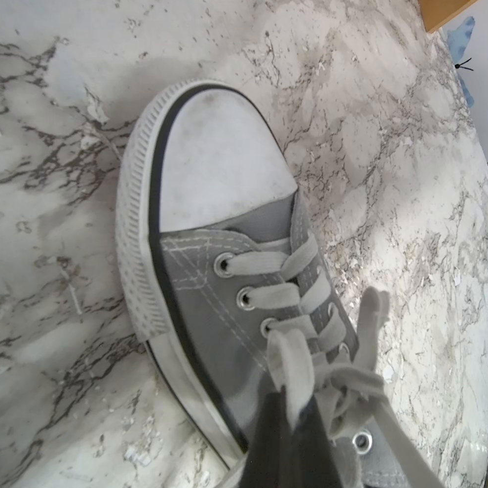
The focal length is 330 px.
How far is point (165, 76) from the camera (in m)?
0.17
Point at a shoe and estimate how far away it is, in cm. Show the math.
Pixel: (243, 324)
Opposite edges: (173, 393), (331, 285)
Size in the image = √((331 − 173)² + (393 − 285)²) = 191 px
Physical size ≈ 7.4 cm
Depth = focal length × physical size / size in the image = 330 × 7.4 / 191 = 12.8 cm
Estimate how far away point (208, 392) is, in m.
0.12
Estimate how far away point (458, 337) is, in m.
0.35
